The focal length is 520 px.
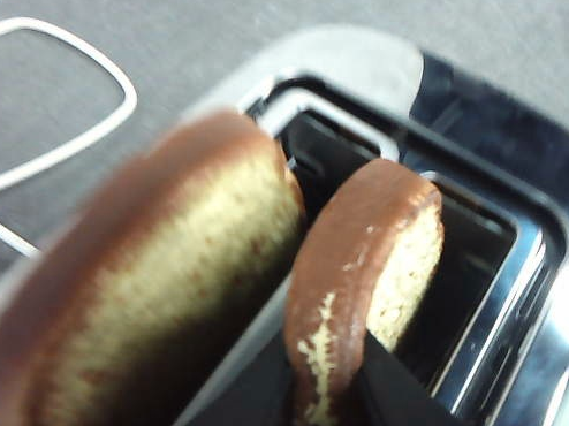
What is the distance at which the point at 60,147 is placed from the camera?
41.6 centimetres

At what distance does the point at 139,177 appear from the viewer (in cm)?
12.6

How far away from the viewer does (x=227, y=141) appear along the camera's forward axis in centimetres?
13.9

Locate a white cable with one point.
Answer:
(63, 150)

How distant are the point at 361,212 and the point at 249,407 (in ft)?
0.134

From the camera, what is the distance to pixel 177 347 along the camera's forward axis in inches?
6.06

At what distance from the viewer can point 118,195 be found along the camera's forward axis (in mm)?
124

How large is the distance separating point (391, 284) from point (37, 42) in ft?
1.504

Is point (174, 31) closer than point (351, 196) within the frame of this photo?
No

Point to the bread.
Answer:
(391, 264)

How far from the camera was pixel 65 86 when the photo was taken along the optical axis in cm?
44.9

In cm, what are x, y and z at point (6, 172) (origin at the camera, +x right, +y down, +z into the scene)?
(-20.5, -3.0, 40.5)

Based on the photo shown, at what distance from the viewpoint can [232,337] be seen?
172mm

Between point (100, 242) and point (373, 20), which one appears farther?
point (373, 20)

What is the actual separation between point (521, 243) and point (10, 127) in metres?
0.398

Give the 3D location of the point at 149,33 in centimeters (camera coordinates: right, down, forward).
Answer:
(-12.2, -16.2, 48.3)

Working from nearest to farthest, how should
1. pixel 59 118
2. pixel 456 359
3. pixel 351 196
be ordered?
pixel 351 196 < pixel 456 359 < pixel 59 118

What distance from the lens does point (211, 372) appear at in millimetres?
169

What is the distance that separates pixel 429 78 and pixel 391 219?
0.393 feet
